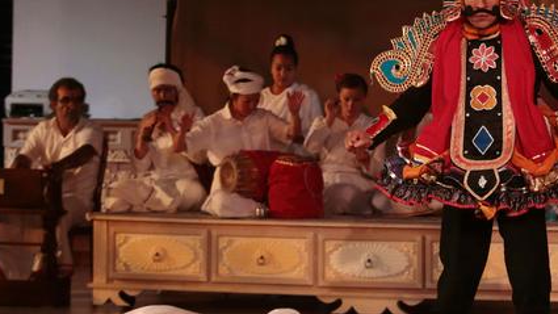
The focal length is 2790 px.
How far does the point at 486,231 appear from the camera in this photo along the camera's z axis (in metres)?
8.91

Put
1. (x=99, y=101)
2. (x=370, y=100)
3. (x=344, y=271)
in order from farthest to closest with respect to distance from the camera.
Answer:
1. (x=99, y=101)
2. (x=370, y=100)
3. (x=344, y=271)

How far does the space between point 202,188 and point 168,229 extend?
870 millimetres

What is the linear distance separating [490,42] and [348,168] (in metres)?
5.58

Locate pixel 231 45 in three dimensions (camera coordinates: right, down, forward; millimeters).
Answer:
(-313, -738, 18426)

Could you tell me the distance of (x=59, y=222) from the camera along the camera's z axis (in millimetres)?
15051

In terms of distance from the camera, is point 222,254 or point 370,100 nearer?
point 222,254

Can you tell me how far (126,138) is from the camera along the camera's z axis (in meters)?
19.5

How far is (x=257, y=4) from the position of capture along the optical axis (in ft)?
60.4

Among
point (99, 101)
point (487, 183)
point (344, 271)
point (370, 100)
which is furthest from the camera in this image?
point (99, 101)

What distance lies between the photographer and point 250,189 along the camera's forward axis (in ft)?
44.1

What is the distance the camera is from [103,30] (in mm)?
21805

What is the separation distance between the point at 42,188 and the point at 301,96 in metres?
1.47

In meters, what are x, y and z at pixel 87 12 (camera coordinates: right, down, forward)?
(-1.50, -1.13, 21.82)

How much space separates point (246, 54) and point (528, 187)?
987 cm

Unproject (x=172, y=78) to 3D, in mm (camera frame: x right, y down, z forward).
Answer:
(-555, -411, 14550)

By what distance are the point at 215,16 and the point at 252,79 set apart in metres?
4.43

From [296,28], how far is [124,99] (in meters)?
3.53

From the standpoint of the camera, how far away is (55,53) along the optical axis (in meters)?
21.8

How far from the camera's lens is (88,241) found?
17.8 meters

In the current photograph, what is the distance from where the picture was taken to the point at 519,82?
875 centimetres

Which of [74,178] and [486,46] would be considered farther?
[74,178]

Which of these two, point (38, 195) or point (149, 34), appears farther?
point (149, 34)
